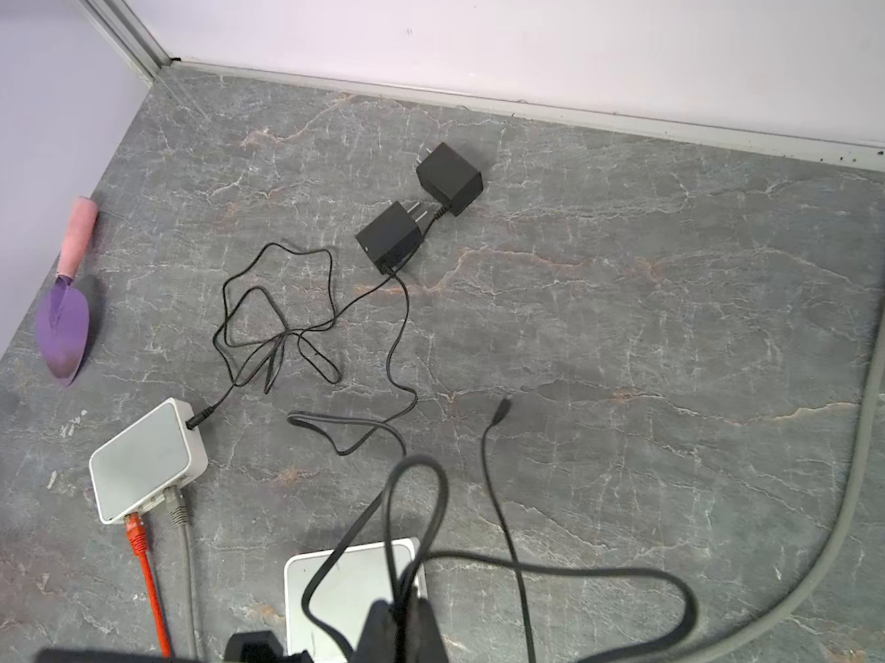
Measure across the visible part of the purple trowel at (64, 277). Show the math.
True size ≈ 17.7 cm
Edge pixels: (57, 380), (69, 219)
Size in pixels = √((69 − 57)² + (380 − 219)²) = 161 px
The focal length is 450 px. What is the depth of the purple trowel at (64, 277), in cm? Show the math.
Depth = focal length × true size / size in pixels = 450 × 17.7 / 161 = 49.5 cm
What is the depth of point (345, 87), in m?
0.49
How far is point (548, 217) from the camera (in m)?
0.38
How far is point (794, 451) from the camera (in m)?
0.29
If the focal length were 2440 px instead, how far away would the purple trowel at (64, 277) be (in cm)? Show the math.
Depth = focal length × true size / size in pixels = 2440 × 17.7 / 161 = 268.2 cm
